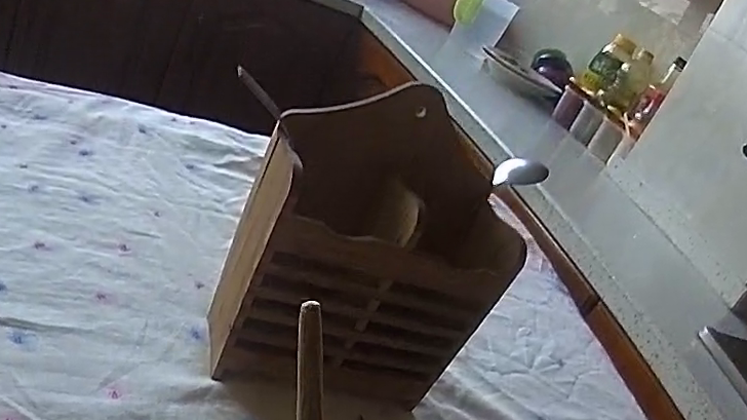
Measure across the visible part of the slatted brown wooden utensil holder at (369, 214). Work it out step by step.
Real span ≈ 19.9 cm
Opposite edges: (331, 388), (433, 87)
Apparent span = √((433 − 331)² + (388 − 87)²) = 318 px
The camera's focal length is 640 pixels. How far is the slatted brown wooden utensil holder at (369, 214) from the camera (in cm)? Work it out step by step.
Distance from the camera = focal length × real span ÷ apparent span = 640 × 19.9 ÷ 318 = 40.1 cm
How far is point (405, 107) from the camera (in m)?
0.362
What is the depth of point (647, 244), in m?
0.829
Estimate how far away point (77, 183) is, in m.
0.471
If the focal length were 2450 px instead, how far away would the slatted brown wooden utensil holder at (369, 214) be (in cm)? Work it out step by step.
Distance from the camera = focal length × real span ÷ apparent span = 2450 × 19.9 ÷ 318 = 153.3 cm
